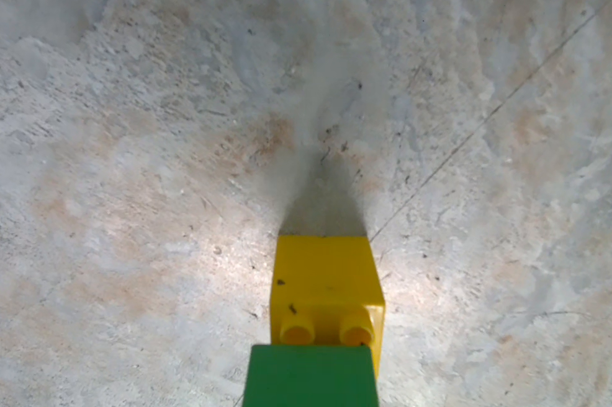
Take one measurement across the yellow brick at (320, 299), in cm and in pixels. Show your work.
True size ≈ 3.4 cm
Opposite edges: (270, 295), (385, 306)
Size in the image = √((385 − 270)² + (306 − 295)²) = 116 px
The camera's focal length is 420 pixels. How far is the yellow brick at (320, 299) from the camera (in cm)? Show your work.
Distance = focal length × true size ÷ size in the image = 420 × 3.4 ÷ 116 = 12.3 cm
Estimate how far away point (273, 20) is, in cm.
11.9
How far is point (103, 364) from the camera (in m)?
0.174
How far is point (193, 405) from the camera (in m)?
0.183
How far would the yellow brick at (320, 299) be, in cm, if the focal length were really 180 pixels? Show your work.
Distance = focal length × true size ÷ size in the image = 180 × 3.4 ÷ 116 = 5.3 cm
